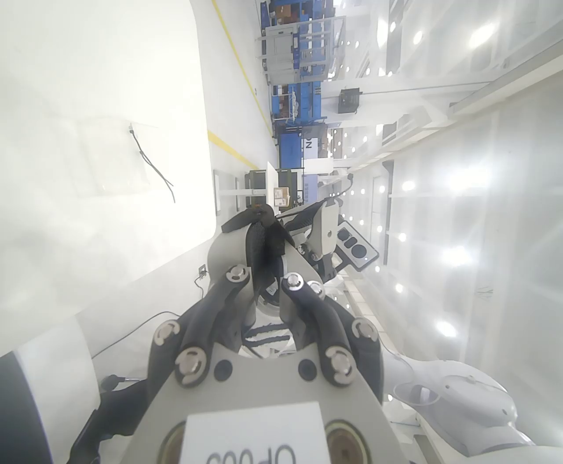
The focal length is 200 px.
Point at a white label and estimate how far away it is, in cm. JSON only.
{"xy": [254, 434], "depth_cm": 4.6}
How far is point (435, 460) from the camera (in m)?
3.227
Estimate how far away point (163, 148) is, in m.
0.377
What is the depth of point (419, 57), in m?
4.343
